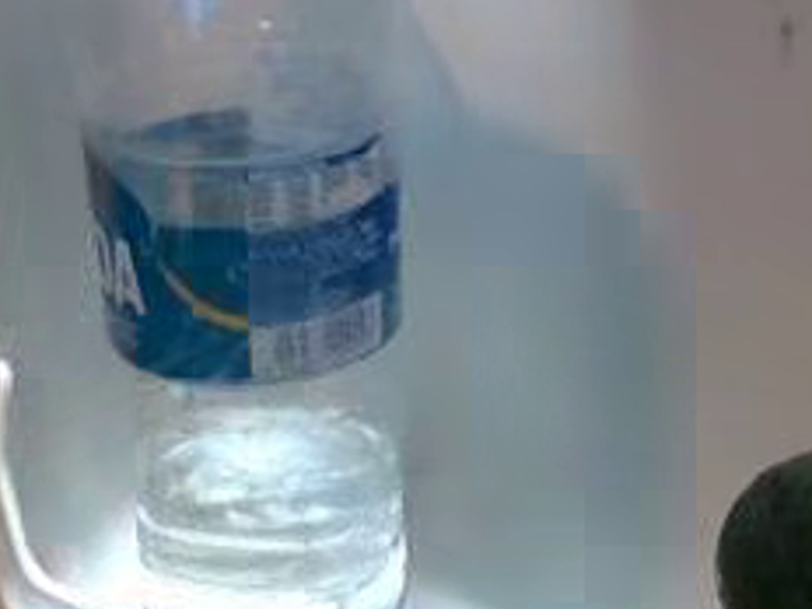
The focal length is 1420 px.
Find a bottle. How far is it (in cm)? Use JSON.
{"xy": [236, 33], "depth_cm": 24.1}
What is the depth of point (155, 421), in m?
0.288
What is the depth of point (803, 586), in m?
0.094
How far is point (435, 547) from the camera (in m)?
0.327
